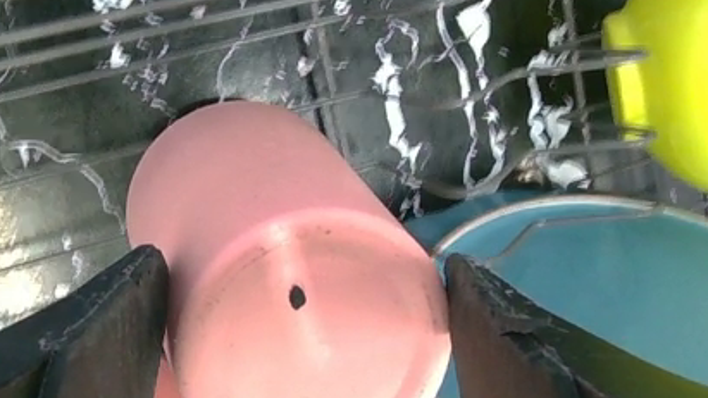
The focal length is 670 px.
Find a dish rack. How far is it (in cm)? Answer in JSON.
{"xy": [359, 14], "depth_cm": 28.7}
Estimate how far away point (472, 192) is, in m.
0.310
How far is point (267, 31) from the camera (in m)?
0.279
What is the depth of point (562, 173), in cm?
32.0
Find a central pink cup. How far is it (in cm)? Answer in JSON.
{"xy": [309, 338], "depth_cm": 13.5}
